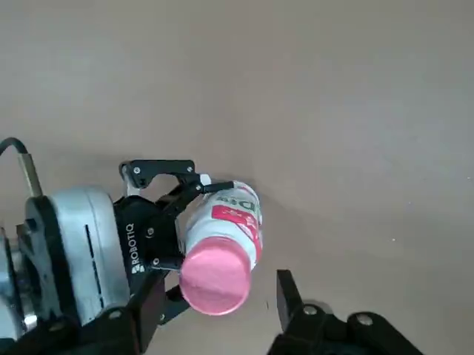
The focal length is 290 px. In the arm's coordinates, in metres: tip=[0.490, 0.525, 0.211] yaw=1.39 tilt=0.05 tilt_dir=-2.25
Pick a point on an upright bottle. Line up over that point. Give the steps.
Upright bottle: at (223, 237)
Where the gripper would land: (222, 279)
Offset right in the picture ≈ -0.001 m
Offset up in the picture ≈ 0.018 m
Picture right, in the arm's axes = (cos(yaw), sin(yaw)) = (cos(1.39), sin(1.39)) = (0.180, 0.984)
Picture up, in the arm's axes = (-sin(yaw), cos(yaw)) = (-0.984, 0.180)
Move = offset right * picture right + offset up * picture up = -0.001 * (0.180, 0.984) + 0.018 * (-0.984, 0.180) = (-0.018, 0.002) m
Target = tip + move = (0.490, 0.525) + (-0.018, 0.002) = (0.472, 0.527) m
Length of the move = sqrt((-0.018)^2 + 0.002^2) = 0.018 m
Lined up already (within 0.02 m)? 0.018 < 0.02, so yes
